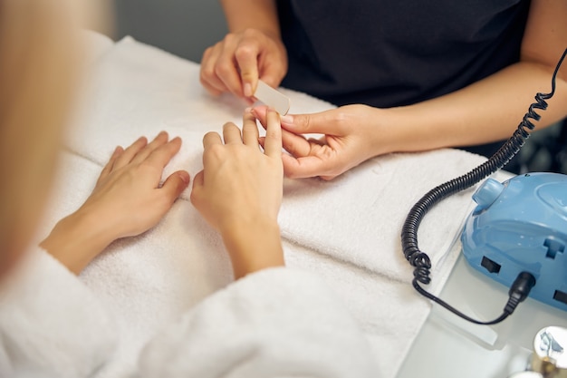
Question: What's the as-the-crow-flies distance from the nail file at (272, 98) to the black plug at (519, 291), in centimetres? Just the number.
Answer: 39.4

Question: What's the range from the camera to the black plug, in centimetres? Just the number.
Answer: 92.4

Question: Any idea how wide the nail file is, in centimetres? Just the number.
Answer: 2.2

Question: Checking: how far is the nail file from my camera right now, in centimetres? Just the number.
Answer: 109.5

Question: Longest side of the black plug — how long, in centimetres? Just the number.
Answer: 5.0

